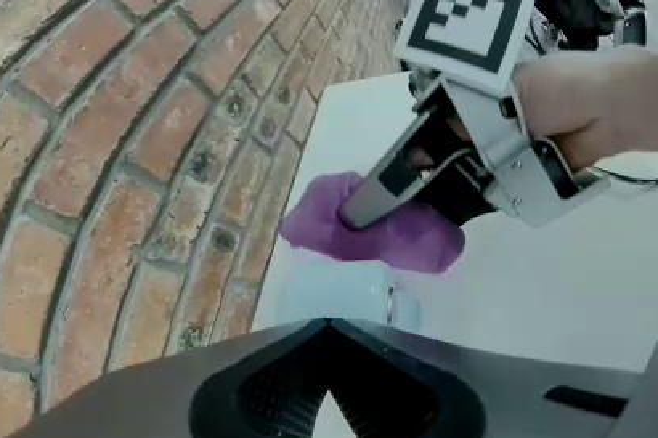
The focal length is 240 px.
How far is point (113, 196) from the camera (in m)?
0.171
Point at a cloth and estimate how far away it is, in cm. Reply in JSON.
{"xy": [369, 230], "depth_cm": 18.7}
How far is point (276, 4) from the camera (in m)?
0.350
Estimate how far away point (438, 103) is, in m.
0.126
